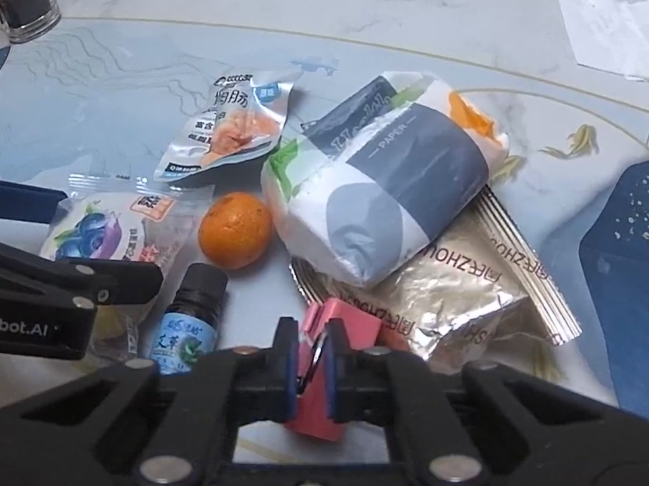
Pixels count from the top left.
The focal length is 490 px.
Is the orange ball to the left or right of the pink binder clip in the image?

left

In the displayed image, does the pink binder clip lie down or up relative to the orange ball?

down

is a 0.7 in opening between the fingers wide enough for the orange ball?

No

